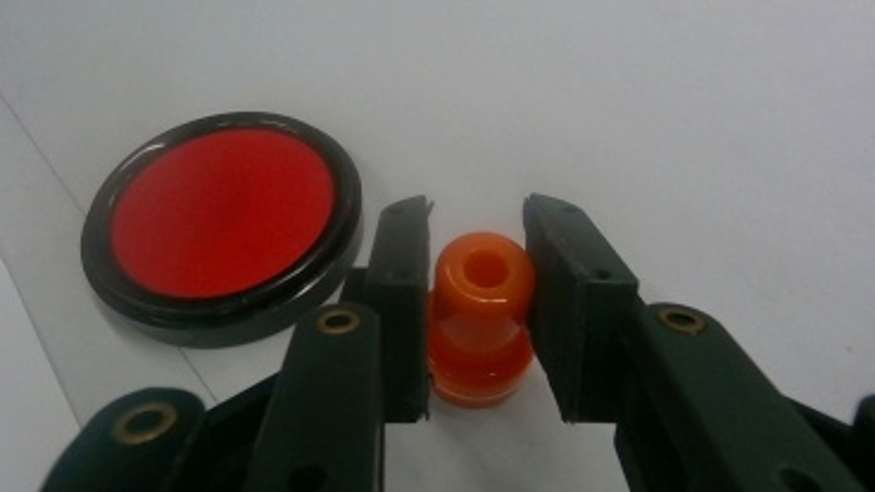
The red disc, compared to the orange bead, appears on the left side in the image.
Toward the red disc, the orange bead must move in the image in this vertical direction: up.
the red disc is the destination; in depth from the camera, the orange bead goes farther
